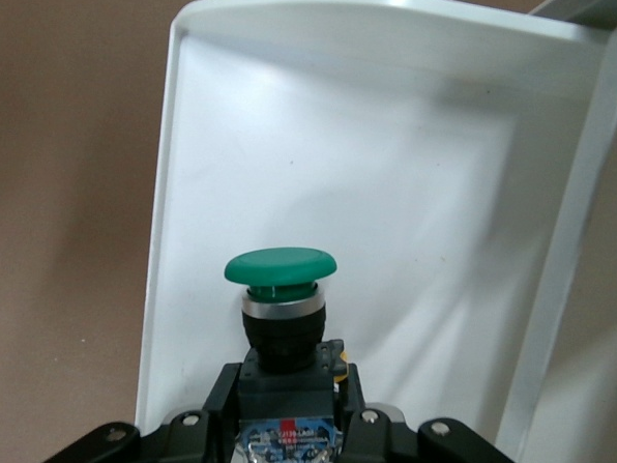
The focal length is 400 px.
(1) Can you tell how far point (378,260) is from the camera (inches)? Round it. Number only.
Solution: 8
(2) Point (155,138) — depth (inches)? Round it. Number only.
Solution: 10
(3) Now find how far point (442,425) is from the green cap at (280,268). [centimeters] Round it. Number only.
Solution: 7
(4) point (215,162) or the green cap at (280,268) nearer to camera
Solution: green cap at (280,268)
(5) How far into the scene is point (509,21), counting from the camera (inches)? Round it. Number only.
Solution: 5
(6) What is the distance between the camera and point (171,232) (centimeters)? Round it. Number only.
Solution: 18
